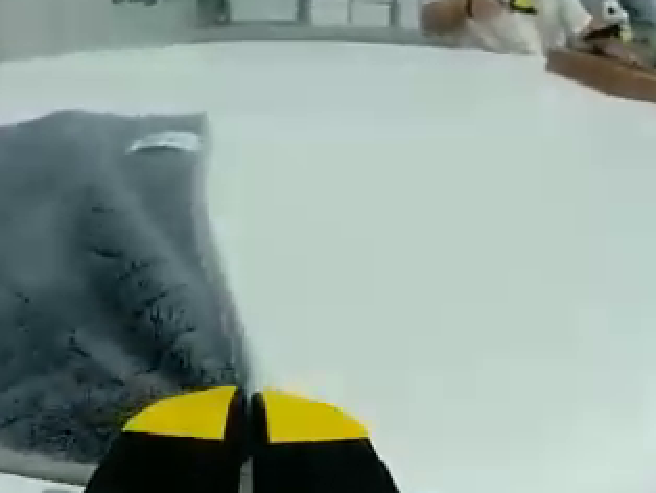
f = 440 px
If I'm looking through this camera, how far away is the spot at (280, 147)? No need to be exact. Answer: 32 cm
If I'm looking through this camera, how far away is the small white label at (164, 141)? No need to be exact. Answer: 27 cm
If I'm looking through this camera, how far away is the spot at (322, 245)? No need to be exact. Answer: 21 cm
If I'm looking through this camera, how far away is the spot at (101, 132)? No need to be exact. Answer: 28 cm
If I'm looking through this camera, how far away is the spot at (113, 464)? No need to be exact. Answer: 7 cm
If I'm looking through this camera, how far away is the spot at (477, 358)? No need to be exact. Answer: 15 cm
